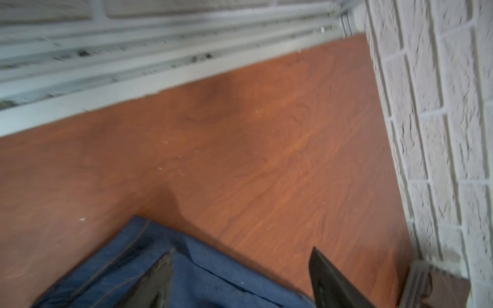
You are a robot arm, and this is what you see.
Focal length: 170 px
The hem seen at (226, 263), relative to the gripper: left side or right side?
left
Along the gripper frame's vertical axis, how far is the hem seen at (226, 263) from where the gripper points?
down 10.0 cm
